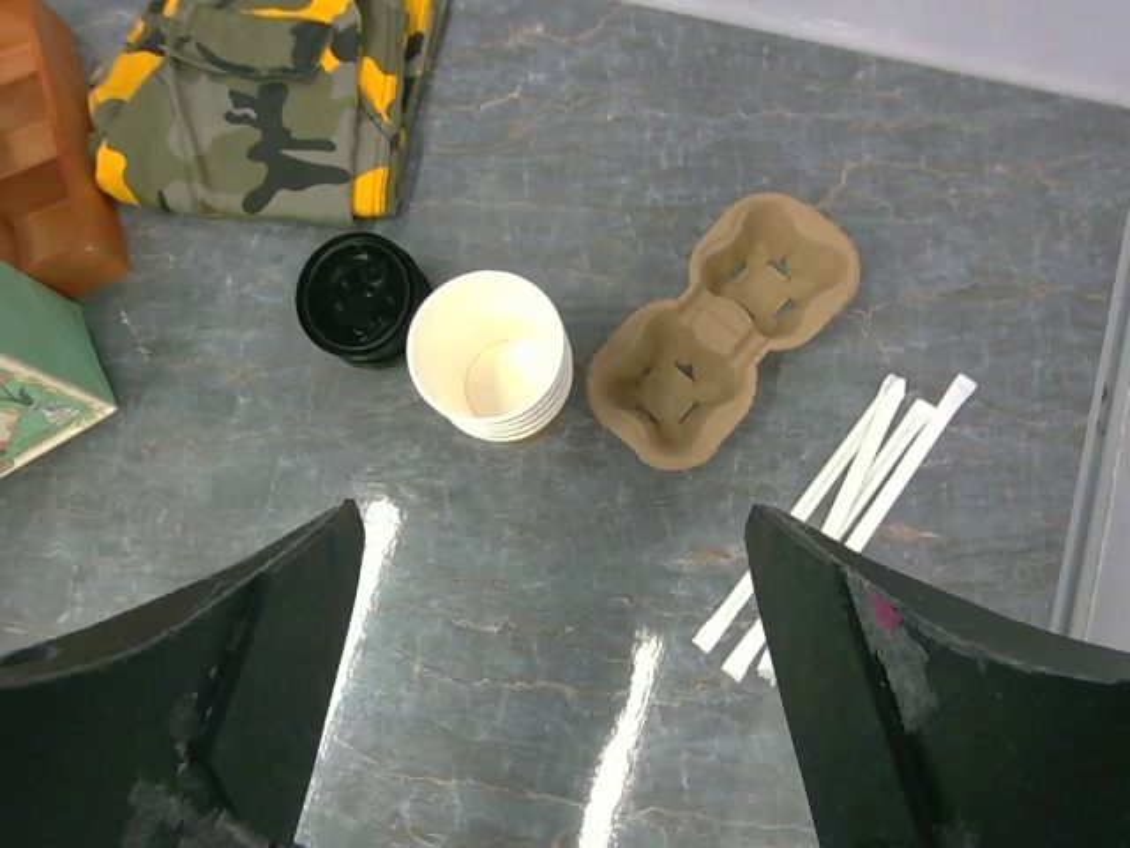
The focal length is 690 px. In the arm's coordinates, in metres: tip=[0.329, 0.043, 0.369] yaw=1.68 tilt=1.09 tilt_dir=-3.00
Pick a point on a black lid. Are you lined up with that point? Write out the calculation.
Black lid: pixel (362, 287)
Going straight down, the gripper lands at: (594, 565)
Gap right in the picture ≈ -0.163 m
Gap up in the picture ≈ 0.200 m
Picture right, in the arm's axes = (cos(yaw), sin(yaw)) = (cos(1.68), sin(1.68)) = (-0.109, 0.994)
Picture up, in the arm's axes = (-sin(yaw), cos(yaw)) = (-0.994, -0.109)
Move = gap right × picture right + gap up × picture up = -0.163 × (-0.109, 0.994) + 0.200 × (-0.994, -0.109) = (-0.181, -0.184) m
New position = tip + move = (0.329, 0.043) + (-0.181, -0.184) = (0.148, -0.141) m
Distance to move = √((-0.181)² + (-0.184)²) = 0.258 m
Lined up (within 0.02 m)? 0.258 ≥ 0.02, so no
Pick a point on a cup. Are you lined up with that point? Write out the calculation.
Cup: pixel (488, 343)
Going straight down, the gripper lands at: (594, 565)
Gap right in the picture ≈ -0.064 m
Gap up in the picture ≈ 0.141 m
Picture right, in the arm's axes = (cos(yaw), sin(yaw)) = (cos(1.68), sin(1.68)) = (-0.109, 0.994)
Picture up, in the arm's axes = (-sin(yaw), cos(yaw)) = (-0.994, -0.109)
Move = gap right × picture right + gap up × picture up = -0.064 × (-0.109, 0.994) + 0.141 × (-0.994, -0.109) = (-0.133, -0.079) m
New position = tip + move = (0.329, 0.043) + (-0.133, -0.079) = (0.196, -0.036) m
Distance to move = √((-0.133)² + (-0.079)²) = 0.155 m
Lined up (within 0.02 m)? 0.155 ≥ 0.02, so no
